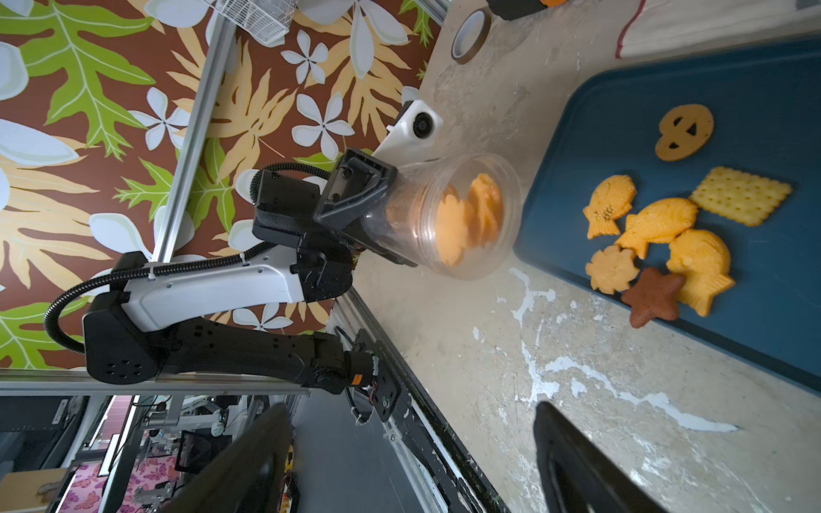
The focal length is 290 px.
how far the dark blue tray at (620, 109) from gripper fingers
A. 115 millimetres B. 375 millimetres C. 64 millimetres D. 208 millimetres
B

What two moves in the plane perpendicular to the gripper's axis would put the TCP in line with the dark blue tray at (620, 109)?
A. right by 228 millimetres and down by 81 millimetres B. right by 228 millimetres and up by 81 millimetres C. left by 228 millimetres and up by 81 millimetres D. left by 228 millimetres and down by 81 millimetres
B

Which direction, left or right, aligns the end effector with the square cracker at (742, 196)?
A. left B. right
B

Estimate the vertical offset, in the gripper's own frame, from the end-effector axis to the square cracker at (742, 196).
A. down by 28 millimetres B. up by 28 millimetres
B

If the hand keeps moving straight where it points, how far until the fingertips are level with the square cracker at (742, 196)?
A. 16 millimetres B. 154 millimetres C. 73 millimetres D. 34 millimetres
B

